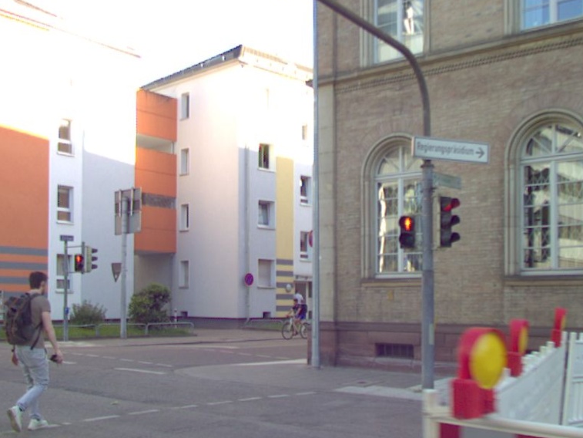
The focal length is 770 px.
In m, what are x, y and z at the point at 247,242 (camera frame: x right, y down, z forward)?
(-2.09, 1.09, 35.91)

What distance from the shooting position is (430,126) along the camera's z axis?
602 inches

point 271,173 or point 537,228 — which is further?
point 271,173

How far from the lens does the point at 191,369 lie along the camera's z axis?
17.2 meters

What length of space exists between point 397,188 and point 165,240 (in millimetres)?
21433

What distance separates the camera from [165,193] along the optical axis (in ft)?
125

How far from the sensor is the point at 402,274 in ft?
54.3

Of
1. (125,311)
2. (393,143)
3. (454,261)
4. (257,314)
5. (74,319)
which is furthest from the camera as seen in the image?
(257,314)

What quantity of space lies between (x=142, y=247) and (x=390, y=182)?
22.8 m

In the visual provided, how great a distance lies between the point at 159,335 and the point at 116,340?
2.26m

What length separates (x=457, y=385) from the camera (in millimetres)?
13708

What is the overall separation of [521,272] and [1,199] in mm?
21293

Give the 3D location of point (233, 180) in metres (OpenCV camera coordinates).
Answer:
(-2.72, -1.69, 36.03)

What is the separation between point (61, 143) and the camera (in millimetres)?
31502

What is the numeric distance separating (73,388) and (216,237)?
2424 cm

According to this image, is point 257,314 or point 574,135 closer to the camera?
point 574,135

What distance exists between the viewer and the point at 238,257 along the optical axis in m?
35.5

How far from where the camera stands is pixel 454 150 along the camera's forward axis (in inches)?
509

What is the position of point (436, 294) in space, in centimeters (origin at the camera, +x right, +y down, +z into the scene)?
(275, 143, 1489)

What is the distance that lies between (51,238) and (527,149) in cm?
2147

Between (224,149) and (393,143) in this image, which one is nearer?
(393,143)

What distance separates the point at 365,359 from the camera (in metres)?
15.6

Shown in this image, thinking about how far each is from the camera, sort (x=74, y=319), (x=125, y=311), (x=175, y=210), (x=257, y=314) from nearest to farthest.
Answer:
(x=74, y=319), (x=125, y=311), (x=257, y=314), (x=175, y=210)
